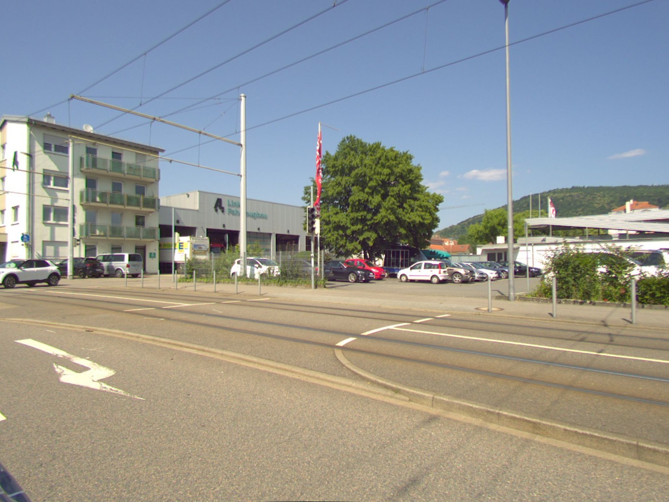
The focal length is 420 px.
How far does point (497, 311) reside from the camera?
431 inches

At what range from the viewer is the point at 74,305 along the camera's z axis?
42.7 ft

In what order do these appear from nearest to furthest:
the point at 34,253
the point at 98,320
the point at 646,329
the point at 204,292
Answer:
the point at 646,329 < the point at 98,320 < the point at 204,292 < the point at 34,253

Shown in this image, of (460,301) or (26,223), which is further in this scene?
(26,223)

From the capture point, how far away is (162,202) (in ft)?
156

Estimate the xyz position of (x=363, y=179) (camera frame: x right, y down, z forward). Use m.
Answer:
(2.31, -5.55, 33.59)

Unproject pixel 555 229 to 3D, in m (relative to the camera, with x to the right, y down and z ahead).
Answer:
(38.90, -3.79, 75.72)

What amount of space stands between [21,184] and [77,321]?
2905 cm

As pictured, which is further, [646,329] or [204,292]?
[204,292]

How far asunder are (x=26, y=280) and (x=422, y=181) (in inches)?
1132

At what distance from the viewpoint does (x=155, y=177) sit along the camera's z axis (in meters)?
38.2

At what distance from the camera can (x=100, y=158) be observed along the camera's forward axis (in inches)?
1392

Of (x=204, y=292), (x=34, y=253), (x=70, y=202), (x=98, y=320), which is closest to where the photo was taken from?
(x=98, y=320)

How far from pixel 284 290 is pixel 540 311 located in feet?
33.8

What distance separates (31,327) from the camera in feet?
30.1

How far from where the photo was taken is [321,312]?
11.3 meters

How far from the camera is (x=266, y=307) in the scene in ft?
41.3

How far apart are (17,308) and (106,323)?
5380 millimetres

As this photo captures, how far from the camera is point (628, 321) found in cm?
920

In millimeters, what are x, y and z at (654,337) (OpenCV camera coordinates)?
(5575, 1463, 7575)

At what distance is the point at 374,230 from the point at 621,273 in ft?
77.7

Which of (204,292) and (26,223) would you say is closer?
(204,292)

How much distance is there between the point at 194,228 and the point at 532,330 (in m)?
39.6
